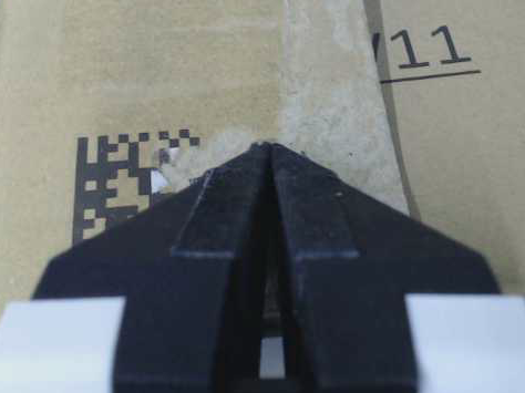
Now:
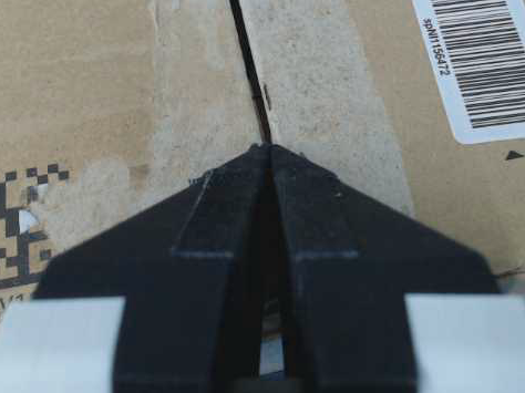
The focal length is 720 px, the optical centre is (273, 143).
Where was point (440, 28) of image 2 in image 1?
moved
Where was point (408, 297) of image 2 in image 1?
on the gripper
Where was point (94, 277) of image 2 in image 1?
on the gripper
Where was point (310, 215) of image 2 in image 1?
on the gripper
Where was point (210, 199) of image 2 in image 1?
on the gripper
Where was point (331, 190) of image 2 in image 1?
on the gripper
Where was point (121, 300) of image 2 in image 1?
on the gripper
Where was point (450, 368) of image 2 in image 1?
on the gripper
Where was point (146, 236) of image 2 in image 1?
on the gripper
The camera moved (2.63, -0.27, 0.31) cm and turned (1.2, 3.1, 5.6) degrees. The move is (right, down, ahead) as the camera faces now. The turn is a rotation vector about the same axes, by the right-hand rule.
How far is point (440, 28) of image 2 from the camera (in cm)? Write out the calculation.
In image 1: it moved, so can't triangulate
Depth ≈ 18.6 cm
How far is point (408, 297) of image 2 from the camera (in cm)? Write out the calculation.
In image 1: it moves with the camera, so can't triangulate
Depth ≈ 8.4 cm
